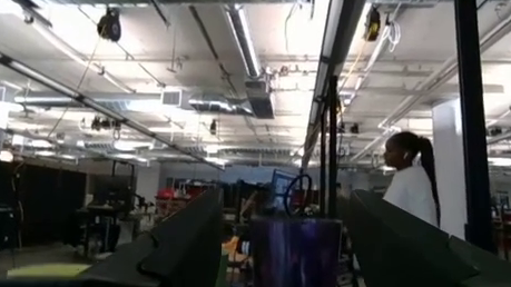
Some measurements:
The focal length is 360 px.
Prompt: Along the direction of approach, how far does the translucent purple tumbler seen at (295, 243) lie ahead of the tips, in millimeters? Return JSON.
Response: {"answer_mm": 171}

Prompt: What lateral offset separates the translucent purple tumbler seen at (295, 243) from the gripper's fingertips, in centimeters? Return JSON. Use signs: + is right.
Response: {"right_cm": 2.1}

